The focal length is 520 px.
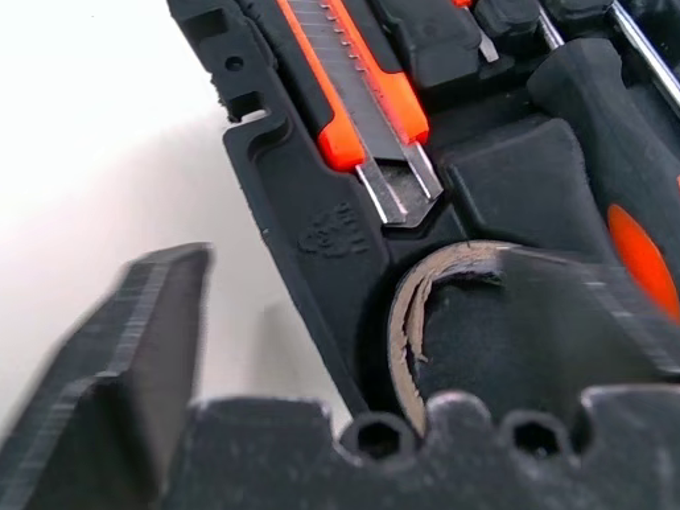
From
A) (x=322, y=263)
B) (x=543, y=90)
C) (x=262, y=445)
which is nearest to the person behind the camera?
(x=262, y=445)

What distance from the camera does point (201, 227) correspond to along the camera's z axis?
14.7cm

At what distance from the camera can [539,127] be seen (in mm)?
136

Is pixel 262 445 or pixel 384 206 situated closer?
pixel 262 445

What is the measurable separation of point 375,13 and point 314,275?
7.9 centimetres

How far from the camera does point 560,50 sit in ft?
0.46

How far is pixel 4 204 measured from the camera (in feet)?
0.47

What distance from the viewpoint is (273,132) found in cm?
12.6

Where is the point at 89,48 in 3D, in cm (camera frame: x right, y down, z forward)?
(-8.0, -6.6, 16.2)

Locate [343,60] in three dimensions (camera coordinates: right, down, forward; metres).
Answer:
(0.001, -0.053, 0.141)

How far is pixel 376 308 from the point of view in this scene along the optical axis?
0.12 metres

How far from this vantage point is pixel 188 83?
0.16m

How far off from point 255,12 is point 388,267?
0.271 feet

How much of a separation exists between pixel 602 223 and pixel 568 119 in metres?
0.03

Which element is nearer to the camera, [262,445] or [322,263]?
[262,445]

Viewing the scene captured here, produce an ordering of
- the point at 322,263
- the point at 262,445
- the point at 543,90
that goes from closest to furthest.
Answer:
the point at 262,445, the point at 322,263, the point at 543,90

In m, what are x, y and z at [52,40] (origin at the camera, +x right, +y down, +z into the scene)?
(-0.092, -0.069, 0.162)

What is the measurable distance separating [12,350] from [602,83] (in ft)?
0.56

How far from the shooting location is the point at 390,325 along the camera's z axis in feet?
0.39

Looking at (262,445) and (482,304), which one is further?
(482,304)

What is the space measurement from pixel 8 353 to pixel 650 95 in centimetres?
19.1

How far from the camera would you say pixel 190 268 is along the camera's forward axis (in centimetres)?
9.1

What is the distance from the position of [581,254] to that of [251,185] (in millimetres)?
80
